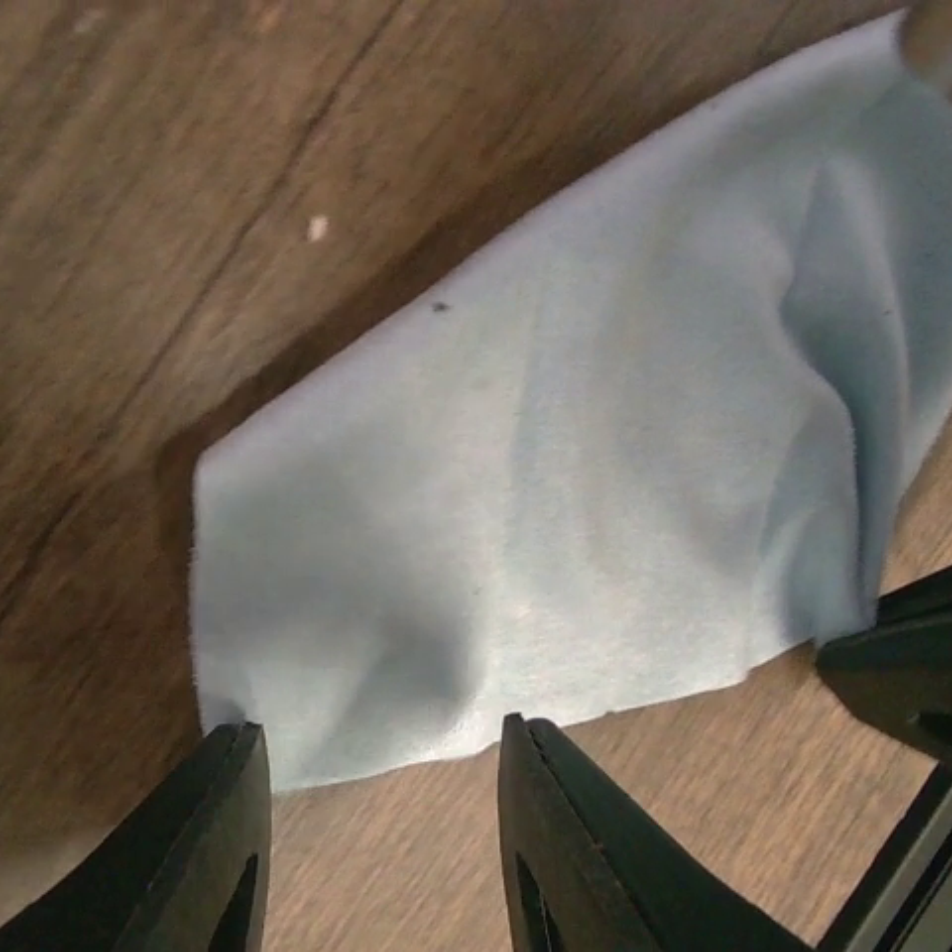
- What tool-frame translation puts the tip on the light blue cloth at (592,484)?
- Right: 2.8 cm; up: 2.7 cm; forward: 2.3 cm
